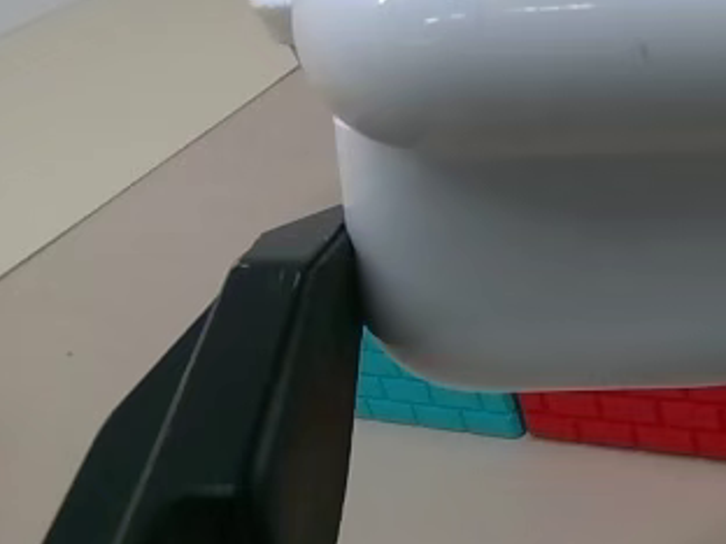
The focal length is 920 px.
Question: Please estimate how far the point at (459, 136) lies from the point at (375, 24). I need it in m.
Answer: Approximately 0.011m.

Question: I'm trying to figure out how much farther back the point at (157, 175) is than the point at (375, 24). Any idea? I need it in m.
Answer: Approximately 0.382m.

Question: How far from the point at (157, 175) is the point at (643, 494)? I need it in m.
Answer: Approximately 0.310m.

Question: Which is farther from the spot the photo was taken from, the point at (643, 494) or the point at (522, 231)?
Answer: The point at (643, 494).

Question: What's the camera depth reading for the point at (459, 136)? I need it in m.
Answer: Approximately 0.071m.

